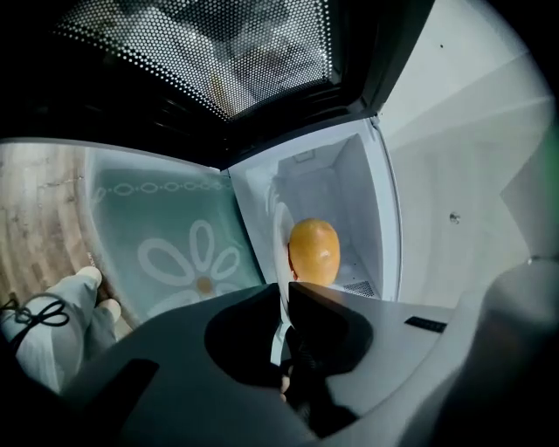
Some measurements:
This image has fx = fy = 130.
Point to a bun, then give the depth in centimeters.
x=314, y=251, 13.3 centimeters
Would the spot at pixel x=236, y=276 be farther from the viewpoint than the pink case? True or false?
I don't see a pink case.
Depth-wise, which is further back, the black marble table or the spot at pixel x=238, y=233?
I can't tell, because I don't see any black marble table.
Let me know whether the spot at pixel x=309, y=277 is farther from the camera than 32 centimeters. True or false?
false
